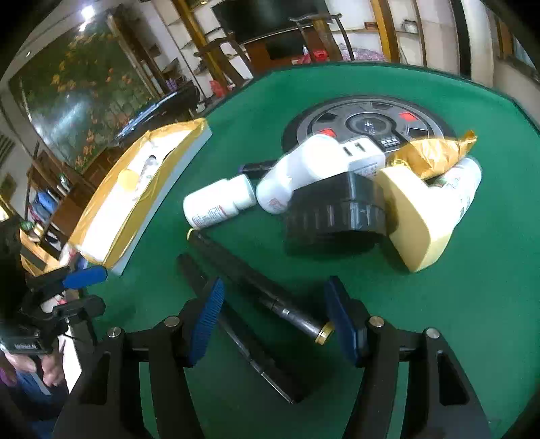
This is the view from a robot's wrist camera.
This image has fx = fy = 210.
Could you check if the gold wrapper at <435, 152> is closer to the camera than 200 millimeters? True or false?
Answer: true
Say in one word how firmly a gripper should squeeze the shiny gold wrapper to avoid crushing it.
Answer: Gently
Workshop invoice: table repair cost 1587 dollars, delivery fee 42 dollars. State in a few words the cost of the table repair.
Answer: 1587 dollars
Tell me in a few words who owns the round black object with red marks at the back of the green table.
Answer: Can't tell from the photo
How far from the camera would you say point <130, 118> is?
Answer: roughly 2121 millimeters
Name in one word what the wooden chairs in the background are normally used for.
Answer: Sitting
